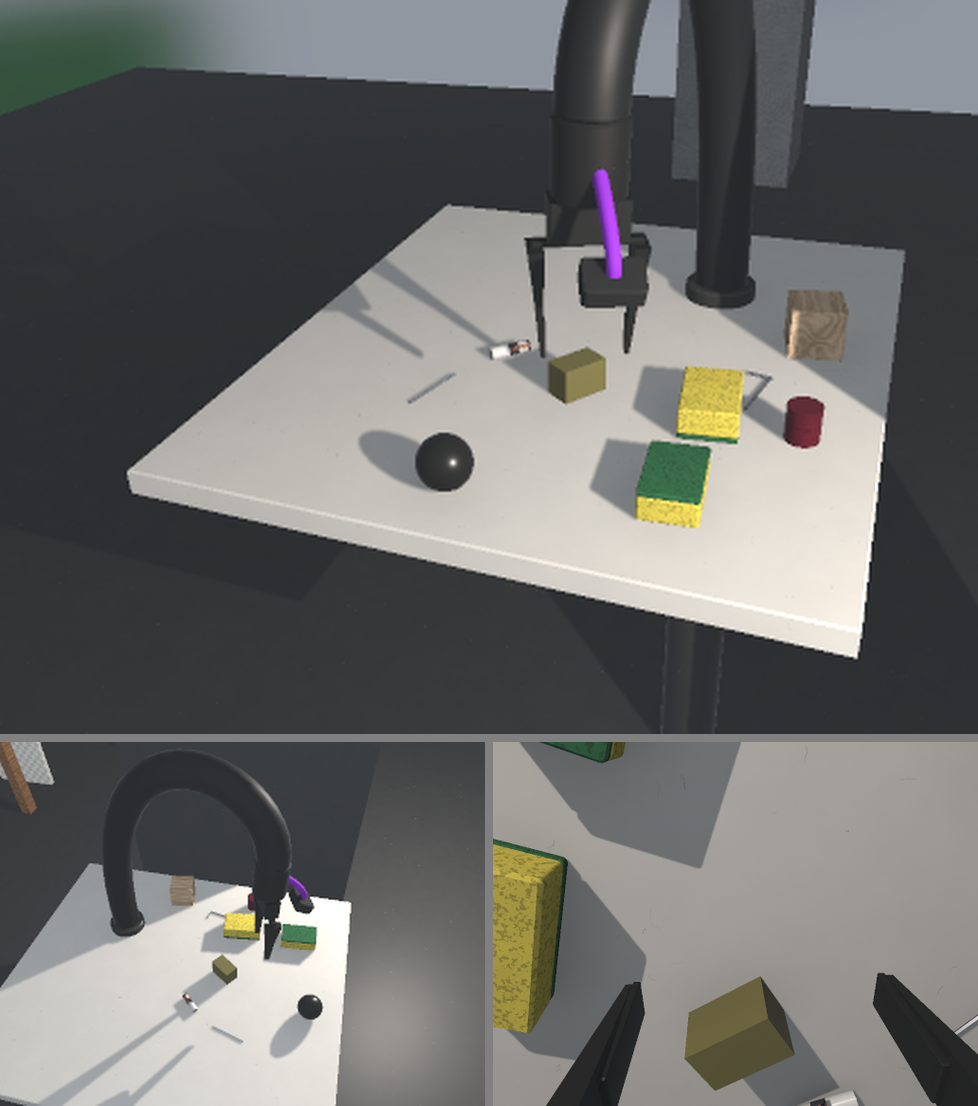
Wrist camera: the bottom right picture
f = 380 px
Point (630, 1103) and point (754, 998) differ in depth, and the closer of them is point (754, 998).
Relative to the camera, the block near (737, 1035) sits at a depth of 21.2 centimetres.
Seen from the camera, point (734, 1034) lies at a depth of 21.2 centimetres.
